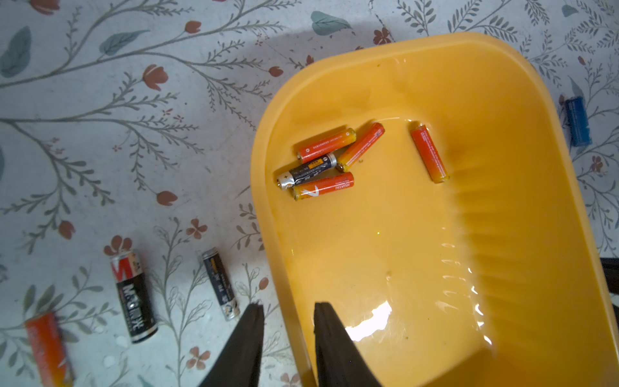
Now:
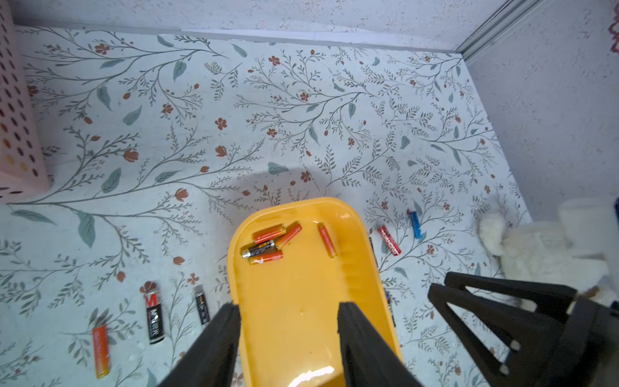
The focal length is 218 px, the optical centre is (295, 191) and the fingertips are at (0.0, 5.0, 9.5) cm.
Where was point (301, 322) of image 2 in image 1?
[389, 291]
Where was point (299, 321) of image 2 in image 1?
[386, 289]
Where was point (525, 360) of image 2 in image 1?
out of view
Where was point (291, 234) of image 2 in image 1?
[365, 142]
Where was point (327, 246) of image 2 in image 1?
[428, 163]
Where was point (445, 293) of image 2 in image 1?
out of view
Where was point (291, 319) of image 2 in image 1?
[372, 286]
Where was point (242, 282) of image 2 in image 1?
[284, 229]
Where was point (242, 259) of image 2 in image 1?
[280, 190]
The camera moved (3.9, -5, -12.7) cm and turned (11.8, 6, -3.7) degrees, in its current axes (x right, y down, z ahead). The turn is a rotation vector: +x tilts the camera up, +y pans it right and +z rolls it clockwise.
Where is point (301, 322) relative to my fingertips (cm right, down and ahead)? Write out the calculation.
In image 1: (389, 291)
Lens distortion: small
Without the rotation = (389, 291) rotated by (-11.8, -6, 3.7) degrees = (364, 352)
Shift in x = 364 - 301 = 63 px
Pixels from centre = 364 - 295 = 69 px
Depth = (focal length * move right - pixels from centre * move ahead) / shift = (218 * 3.9 - 69 * (-12.7)) / 63 = (850.2 - (-876.3)) / 63 = 1726.5 / 63 = 27.4 cm
Right of the camera ~ 0.8 cm
Down from the camera ~ 15.5 cm
Offset = (right, down, depth) - fingertips = (0.8, 15.5, 27.4) - (0.0, 5.0, 9.5) = (0.8, 10.5, 17.9) cm
Between the fingers? no
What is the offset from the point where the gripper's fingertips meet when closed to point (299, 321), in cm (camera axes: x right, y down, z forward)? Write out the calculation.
In image 1: (386, 289)
Lens distortion: small
Without the rotation = (386, 289) rotated by (-11.8, -6, 3.7) degrees = (361, 350)
Shift in x = 361 - 299 = 62 px
Pixels from centre = 361 - 295 = 66 px
Depth = (focal length * move right - pixels from centre * move ahead) / shift = (218 * 3.9 - 66 * (-12.7)) / 62 = (850.2 - (-838.2)) / 62 = 1688.4 / 62 = 27.2 cm
Right of the camera ~ 0.5 cm
Down from the camera ~ 15.2 cm
Offset = (right, down, depth) - fingertips = (0.5, 15.2, 27.2) - (0.0, 5.0, 9.5) = (0.5, 10.2, 17.7) cm
Between the fingers? no
